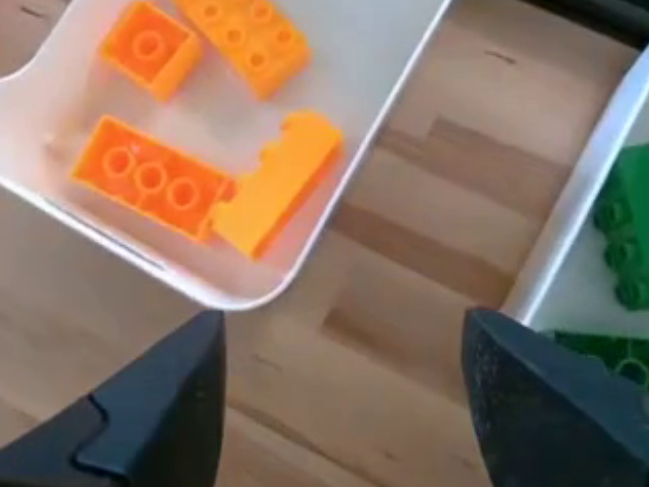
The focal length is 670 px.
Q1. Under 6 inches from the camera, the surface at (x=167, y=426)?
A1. Yes.

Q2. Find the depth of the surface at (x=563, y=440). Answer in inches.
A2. 3.0

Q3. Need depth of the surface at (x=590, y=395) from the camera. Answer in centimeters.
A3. 7.5

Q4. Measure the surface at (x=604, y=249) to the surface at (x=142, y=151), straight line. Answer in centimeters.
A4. 20.9

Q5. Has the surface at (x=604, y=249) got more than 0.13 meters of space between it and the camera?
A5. Yes.

